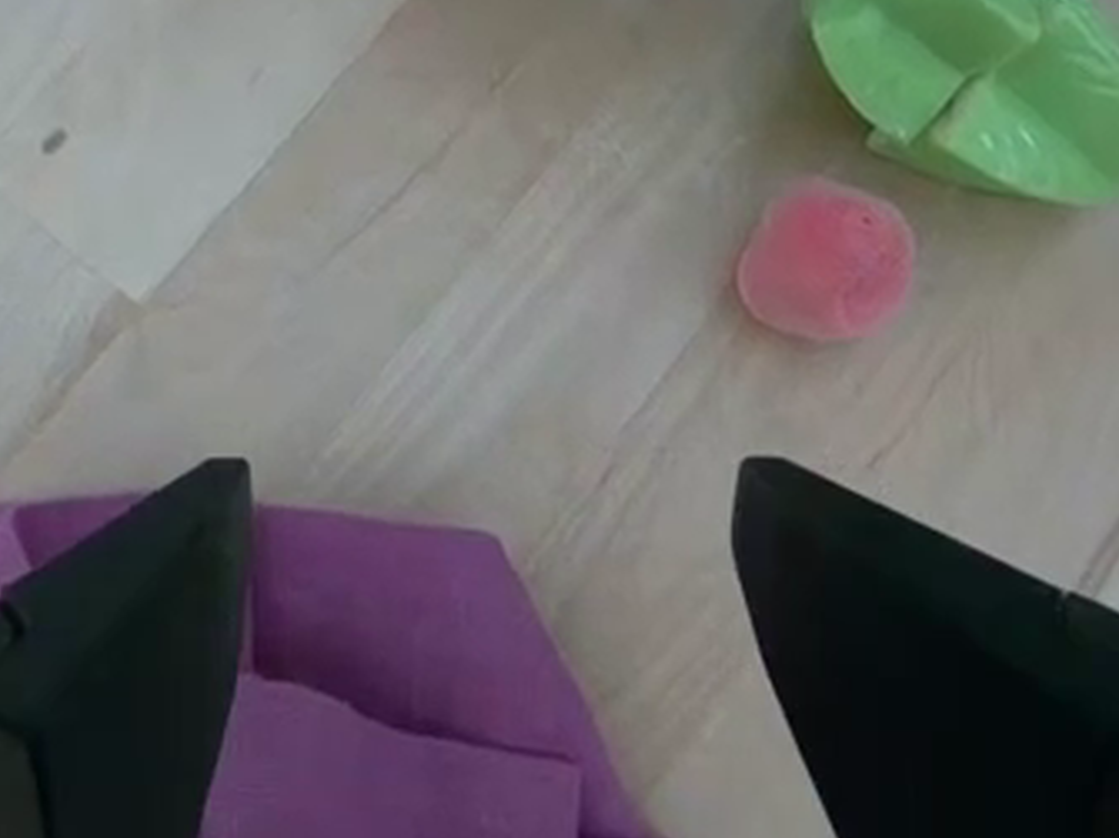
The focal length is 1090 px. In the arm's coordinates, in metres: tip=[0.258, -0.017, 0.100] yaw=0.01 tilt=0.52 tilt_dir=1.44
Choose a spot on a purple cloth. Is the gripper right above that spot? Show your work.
Purple cloth: at (415, 786)
Where the gripper would land: (421, 513)
Error right in the image ≈ -0.001 m
Error up in the image ≈ -0.046 m
Image right, in the arm's axes = (cos(yaw), sin(yaw)) = (cos(0.01), sin(0.01)) = (1.000, 0.010)
Image up, in the arm's axes = (-sin(yaw), cos(yaw)) = (-0.010, 1.000)
Move = error right · image right + error up · image up = -0.001 · (1.000, 0.010) + (-0.046) · (-0.010, 1.000) = (-0.001, -0.046) m
Goal = tip + move = (0.258, -0.017) + (-0.001, -0.046) = (0.257, -0.063) m
Length of the move = √((-0.001)² + (-0.046)²) = 0.046 m
Lined up (within 0.02 m)? 0.046 ≥ 0.02, so no
